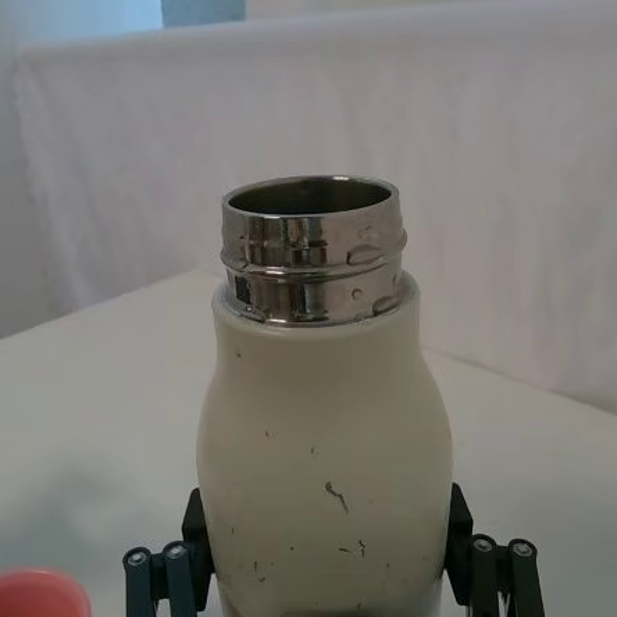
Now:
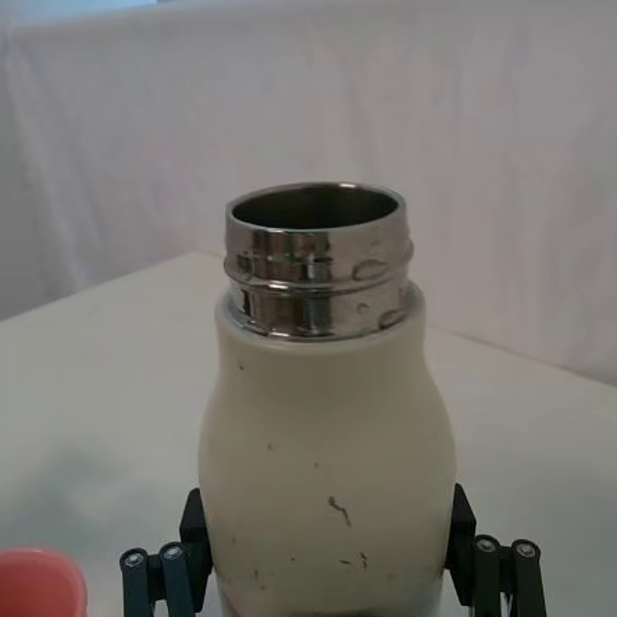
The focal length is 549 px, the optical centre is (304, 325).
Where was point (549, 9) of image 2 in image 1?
[543, 47]
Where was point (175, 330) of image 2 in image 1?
[176, 349]
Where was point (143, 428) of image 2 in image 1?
[144, 448]
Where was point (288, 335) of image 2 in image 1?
moved
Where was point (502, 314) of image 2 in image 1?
[498, 338]
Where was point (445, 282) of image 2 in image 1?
[442, 306]
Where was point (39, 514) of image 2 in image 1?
[41, 533]
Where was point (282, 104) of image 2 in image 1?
[285, 130]
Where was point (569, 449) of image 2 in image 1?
[562, 473]
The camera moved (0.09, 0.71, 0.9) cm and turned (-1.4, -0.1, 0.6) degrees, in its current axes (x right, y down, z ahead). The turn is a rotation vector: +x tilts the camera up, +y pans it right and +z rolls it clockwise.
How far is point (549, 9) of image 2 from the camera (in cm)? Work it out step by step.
Same point in image 1: (543, 47)
Lens distortion: small
With the camera's turn undone = (543, 47) rotated by (1.4, 0.1, -0.6) degrees = (544, 27)
Parallax in y = 27 - 9 = 18 px
Pixels from centre = 27 - 325 = -298 px
Depth = (focal length * move down - pixels from centre * move ahead) / parallax = (549 * 0.71 - (-298) * 0.9) / 18 = (389.79 - (-268.2)) / 18 = 657.99 / 18 = 36.6 cm
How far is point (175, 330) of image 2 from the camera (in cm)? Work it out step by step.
Same point in image 1: (176, 349)
Lens distortion: small
With the camera's turn undone = (176, 349) rotated by (1.4, 0.1, -0.6) degrees = (177, 337)
Parallax in y = 337 - 330 = 7 px, too small to triangulate
Depth ~ 55.7 cm
